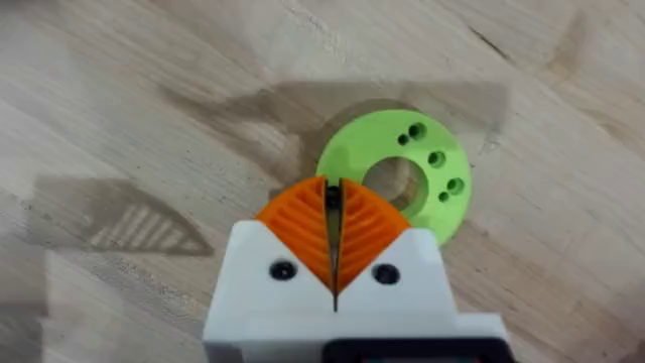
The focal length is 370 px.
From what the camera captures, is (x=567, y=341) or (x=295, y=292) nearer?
(x=295, y=292)

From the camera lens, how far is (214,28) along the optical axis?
0.206 metres

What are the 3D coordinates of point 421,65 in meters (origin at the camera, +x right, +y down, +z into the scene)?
(0.056, -0.065, 0.217)

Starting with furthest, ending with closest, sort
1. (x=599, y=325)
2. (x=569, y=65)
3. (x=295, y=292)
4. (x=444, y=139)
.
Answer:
(x=599, y=325) > (x=569, y=65) > (x=444, y=139) > (x=295, y=292)

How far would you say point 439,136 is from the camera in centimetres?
20.1

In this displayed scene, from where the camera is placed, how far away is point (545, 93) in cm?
22.4

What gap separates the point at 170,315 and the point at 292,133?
0.444 ft

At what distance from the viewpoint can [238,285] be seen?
12.8 cm

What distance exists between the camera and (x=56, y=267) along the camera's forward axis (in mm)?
219

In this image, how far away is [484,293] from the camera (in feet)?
0.786

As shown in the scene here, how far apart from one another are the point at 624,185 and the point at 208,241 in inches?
10.43

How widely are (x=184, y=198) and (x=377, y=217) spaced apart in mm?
118

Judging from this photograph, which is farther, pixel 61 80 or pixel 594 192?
pixel 594 192

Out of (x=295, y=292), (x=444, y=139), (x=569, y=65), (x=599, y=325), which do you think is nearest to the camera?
(x=295, y=292)

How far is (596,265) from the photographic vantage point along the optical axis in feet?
0.796

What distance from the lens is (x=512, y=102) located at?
224 millimetres

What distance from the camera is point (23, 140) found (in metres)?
0.208

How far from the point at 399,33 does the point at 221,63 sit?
104mm

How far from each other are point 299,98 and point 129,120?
0.098 meters

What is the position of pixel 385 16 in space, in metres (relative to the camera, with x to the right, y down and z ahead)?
(0.034, -0.092, 0.212)

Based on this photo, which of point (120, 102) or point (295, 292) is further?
point (120, 102)

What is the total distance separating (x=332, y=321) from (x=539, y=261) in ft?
0.618

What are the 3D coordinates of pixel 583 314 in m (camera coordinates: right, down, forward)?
(0.172, 0.093, 0.247)
